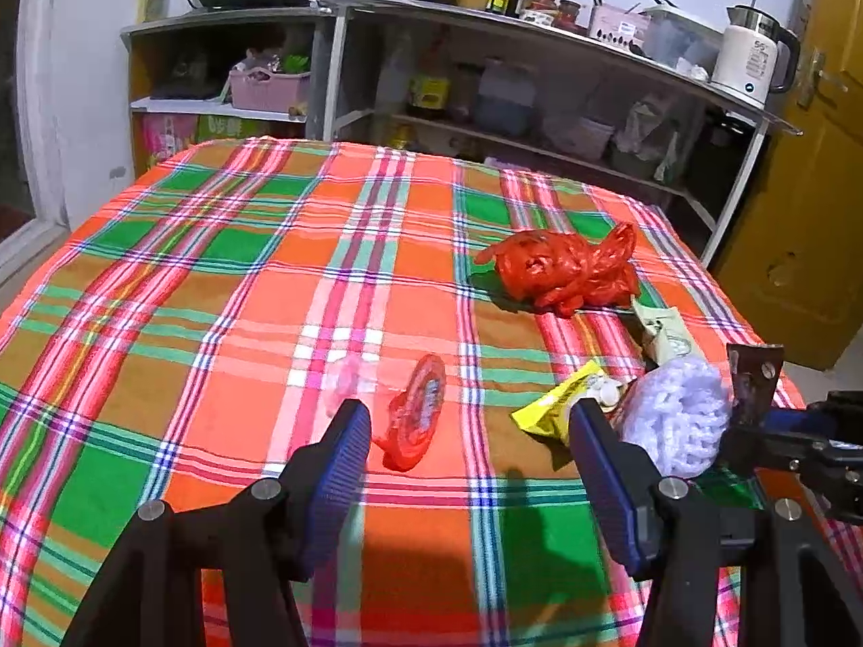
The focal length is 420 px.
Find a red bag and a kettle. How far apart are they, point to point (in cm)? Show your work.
Red bag: pixel (558, 272), depth ≈ 25.2 cm
Kettle: pixel (753, 36), depth ≈ 62.4 cm
Offset in the image plane ≈ 80.0 cm
Depth offset = 62.4 - 25.2 = 37.2 cm
Distance = √(offset in the image plane² + depth offset²) = √(80.0² + 37.2²) = 88.2 cm
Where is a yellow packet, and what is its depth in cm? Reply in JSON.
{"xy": [546, 415], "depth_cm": 19.1}
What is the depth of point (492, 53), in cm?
106.5
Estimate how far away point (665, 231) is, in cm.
44.4
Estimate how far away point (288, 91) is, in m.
0.83
